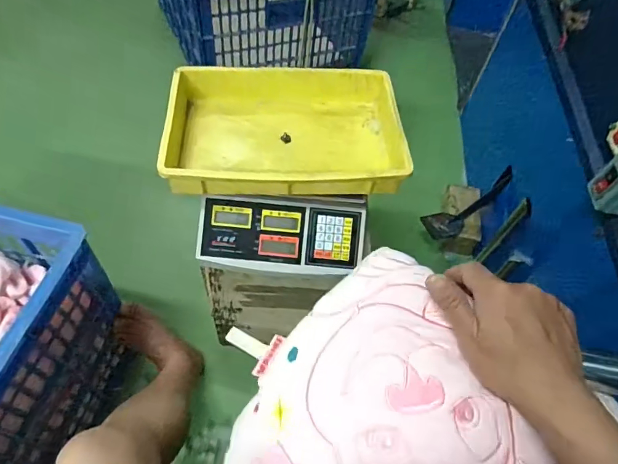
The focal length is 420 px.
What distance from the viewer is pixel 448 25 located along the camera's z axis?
6.546 ft

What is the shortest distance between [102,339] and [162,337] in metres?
0.117

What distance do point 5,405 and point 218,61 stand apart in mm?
1144

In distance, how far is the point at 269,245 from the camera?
0.663m

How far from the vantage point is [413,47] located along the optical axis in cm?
215.1

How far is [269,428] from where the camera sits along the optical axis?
1.184 ft

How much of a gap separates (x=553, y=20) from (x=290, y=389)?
105.1 cm

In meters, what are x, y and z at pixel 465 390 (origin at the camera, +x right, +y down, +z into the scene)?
(0.123, 0.125, 0.330)

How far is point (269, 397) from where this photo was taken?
37.5 centimetres

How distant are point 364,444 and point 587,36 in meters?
0.932

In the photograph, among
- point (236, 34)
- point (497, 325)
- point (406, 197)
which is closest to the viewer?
point (497, 325)

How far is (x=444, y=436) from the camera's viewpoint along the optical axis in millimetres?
322

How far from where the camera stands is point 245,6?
4.293 ft

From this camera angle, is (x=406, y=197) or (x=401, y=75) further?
(x=401, y=75)

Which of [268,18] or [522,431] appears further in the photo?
[268,18]

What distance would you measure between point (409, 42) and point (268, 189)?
1847 mm

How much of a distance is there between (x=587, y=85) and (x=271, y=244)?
69.8 cm

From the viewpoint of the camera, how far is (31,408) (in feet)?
2.145

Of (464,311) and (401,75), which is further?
(401,75)

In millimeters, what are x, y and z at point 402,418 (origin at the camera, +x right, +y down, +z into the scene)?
(73, 145, 324)

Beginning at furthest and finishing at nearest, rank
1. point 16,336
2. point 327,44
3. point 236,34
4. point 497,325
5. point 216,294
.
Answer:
point 327,44 > point 236,34 > point 216,294 > point 16,336 > point 497,325

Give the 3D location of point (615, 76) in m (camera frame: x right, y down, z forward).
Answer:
(0.544, -0.275, 0.762)

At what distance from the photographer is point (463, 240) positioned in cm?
117.8
